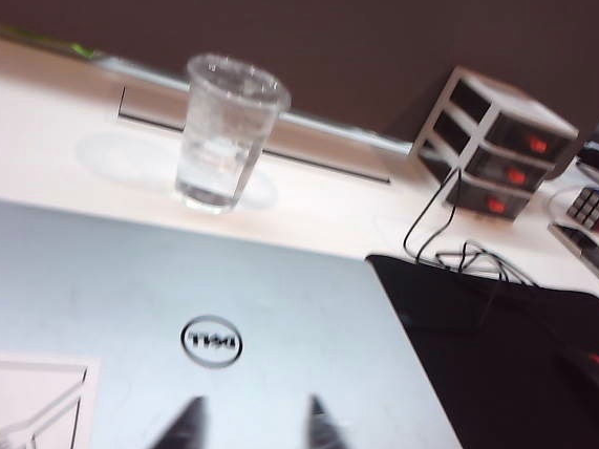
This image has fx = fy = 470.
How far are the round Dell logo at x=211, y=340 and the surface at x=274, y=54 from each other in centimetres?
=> 47.6
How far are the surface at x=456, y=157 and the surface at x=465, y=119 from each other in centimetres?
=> 5.6
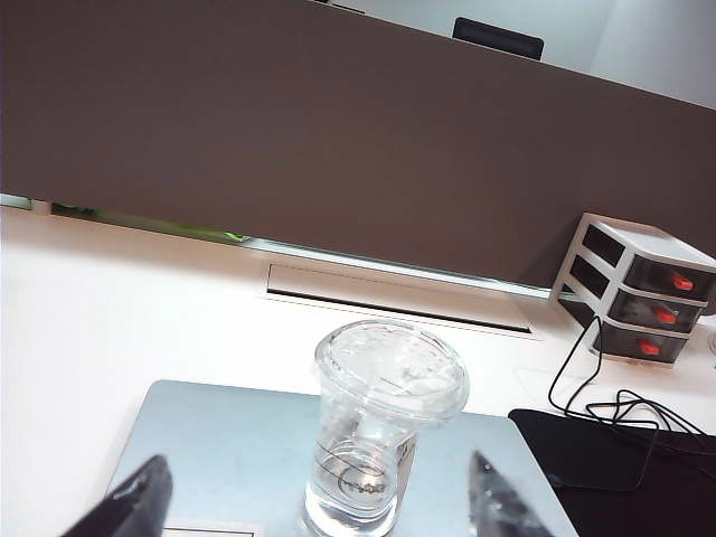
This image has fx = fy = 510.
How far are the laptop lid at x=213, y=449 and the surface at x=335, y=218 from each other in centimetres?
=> 43.6
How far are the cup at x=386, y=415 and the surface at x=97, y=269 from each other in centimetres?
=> 47.2
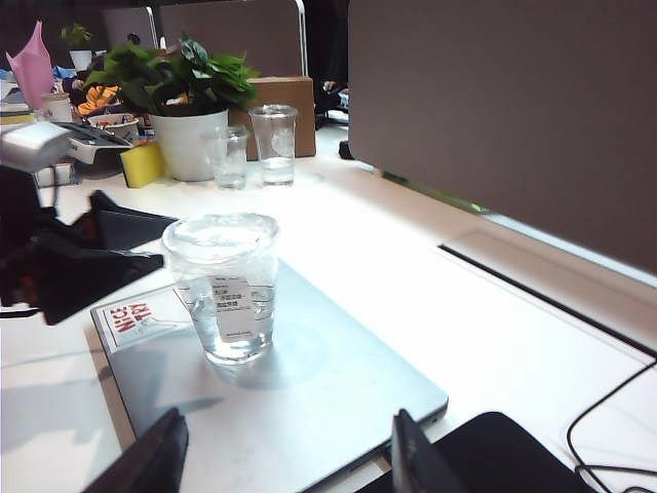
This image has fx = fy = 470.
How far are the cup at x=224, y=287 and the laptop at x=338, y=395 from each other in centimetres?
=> 13.1
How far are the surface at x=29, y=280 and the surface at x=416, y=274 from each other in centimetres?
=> 42.9
